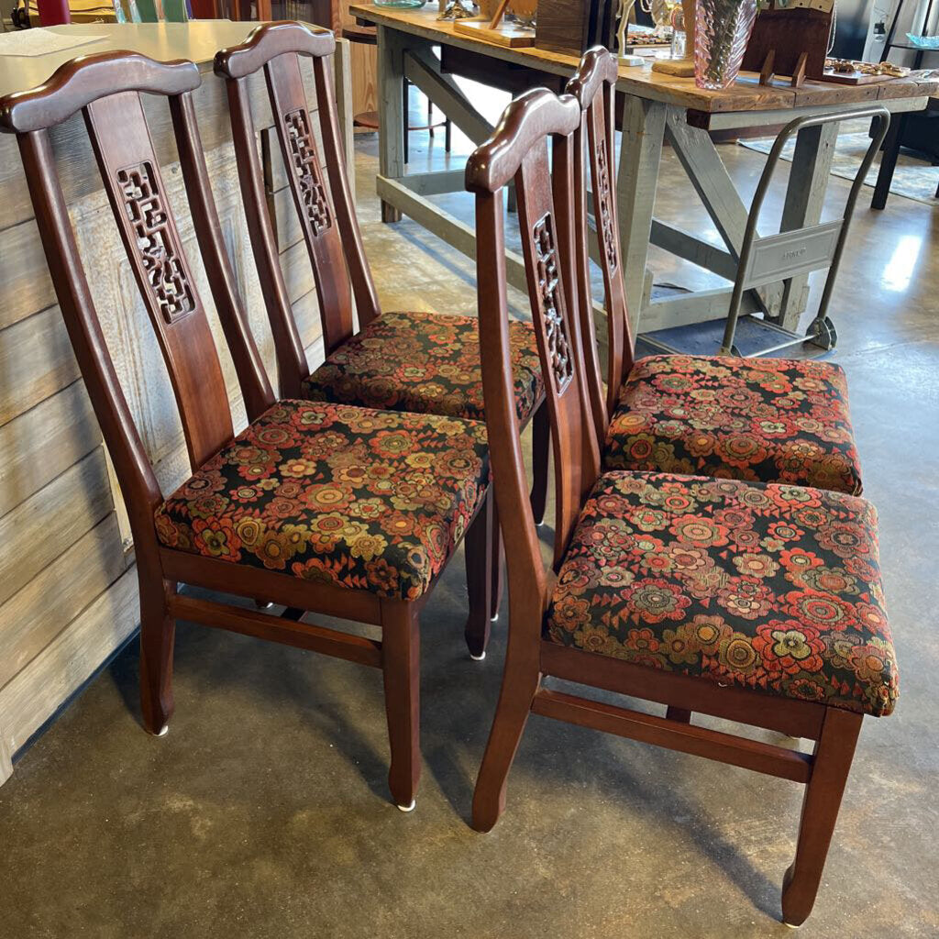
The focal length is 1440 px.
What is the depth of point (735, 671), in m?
1.976
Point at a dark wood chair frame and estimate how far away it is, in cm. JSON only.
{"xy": [572, 486], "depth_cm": 216.9}
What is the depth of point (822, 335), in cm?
380.6
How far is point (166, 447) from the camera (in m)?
2.554
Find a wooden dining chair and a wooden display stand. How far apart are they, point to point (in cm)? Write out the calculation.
Wooden dining chair: pixel (664, 551), depth ≈ 210.2 cm
Wooden display stand: pixel (789, 44), depth ≈ 332.5 cm
Gap across the image ≈ 118.9 cm
Depth gap = 332.5 − 210.2 = 122.3 cm
Distance = √(gap across the image² + depth gap²) = √(118.9² + 122.3²) = 170.6 cm
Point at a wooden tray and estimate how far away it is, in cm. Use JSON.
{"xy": [496, 34], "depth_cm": 384.4}
